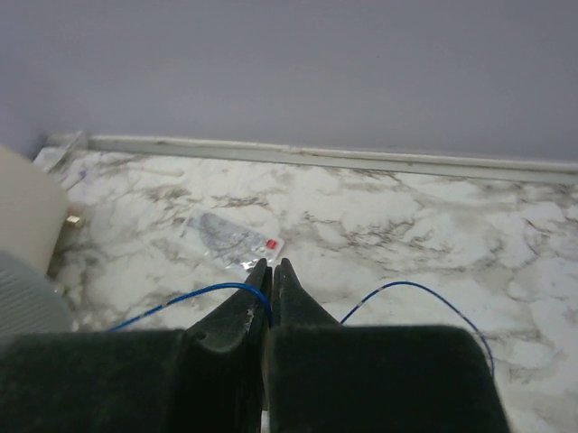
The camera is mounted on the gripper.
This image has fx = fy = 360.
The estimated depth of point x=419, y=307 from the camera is 41.1 cm.
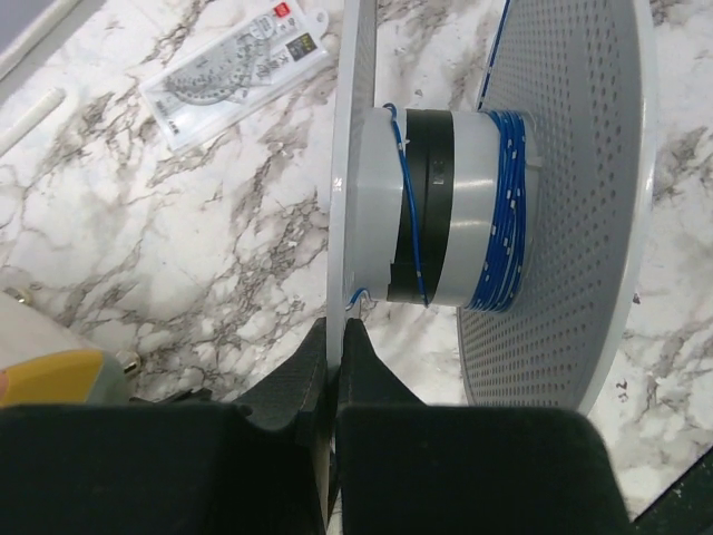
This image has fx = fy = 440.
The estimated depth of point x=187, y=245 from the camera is 41.8 cm.
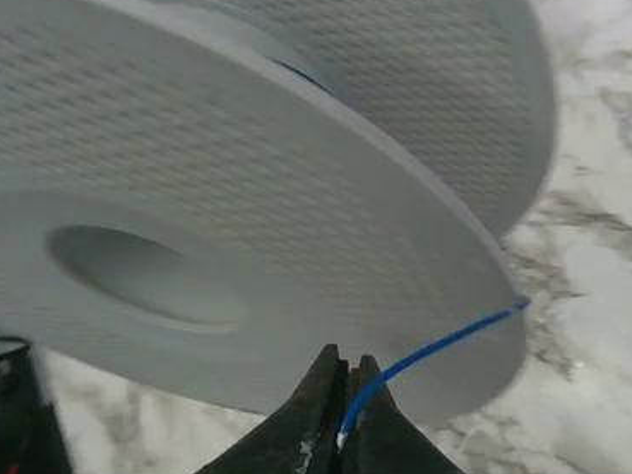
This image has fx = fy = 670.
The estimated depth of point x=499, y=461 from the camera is 40.1 cm.
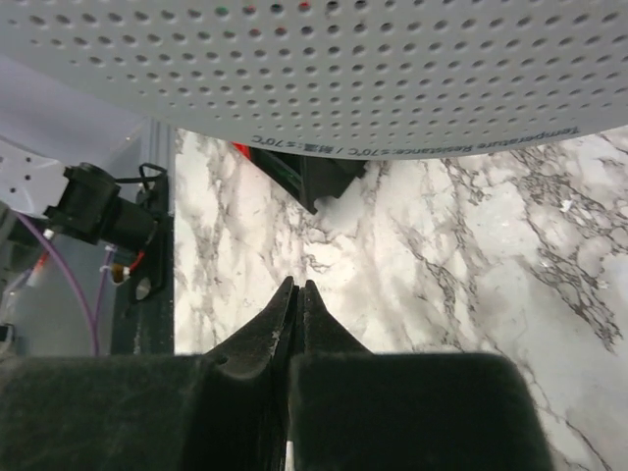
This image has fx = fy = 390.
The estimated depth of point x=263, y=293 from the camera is 38.3 cm.
